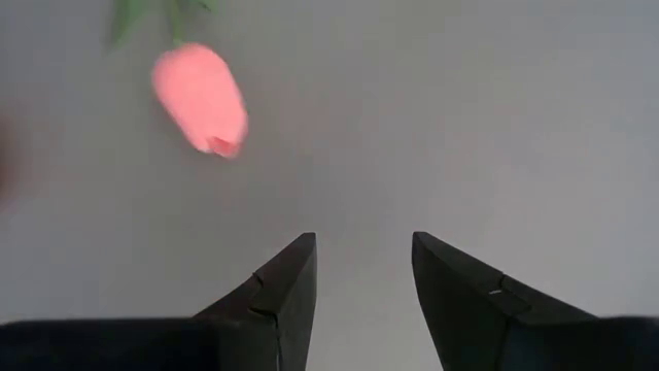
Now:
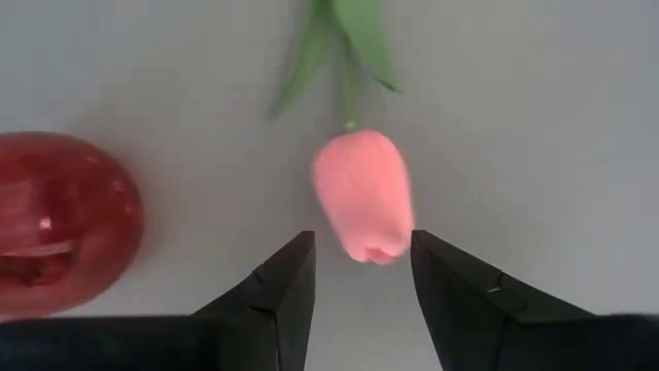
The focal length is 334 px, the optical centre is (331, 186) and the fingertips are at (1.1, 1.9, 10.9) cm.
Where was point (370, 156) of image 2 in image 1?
[199, 62]
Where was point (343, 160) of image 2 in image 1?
[176, 67]
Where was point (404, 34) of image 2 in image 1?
out of view
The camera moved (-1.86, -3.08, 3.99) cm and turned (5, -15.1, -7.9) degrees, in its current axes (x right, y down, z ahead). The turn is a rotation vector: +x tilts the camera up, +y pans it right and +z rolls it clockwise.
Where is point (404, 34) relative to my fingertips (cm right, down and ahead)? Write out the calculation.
In image 1: out of view, so can't triangulate
Depth by eye ≈ 13.5 cm
Right of the camera = (x - centre x) * depth / focal length = (404 - 331) * 13.5 / 334 = 3.0 cm
Down from the camera = (y - centre y) * depth / focal length = (34 - 186) * 13.5 / 334 = -6.1 cm
Offset = (right, down, depth) - fingertips = (3.0, -6.1, 13.5) - (1.1, 1.9, 10.9) = (1.9, -8.0, 2.6) cm
Between the fingers? no
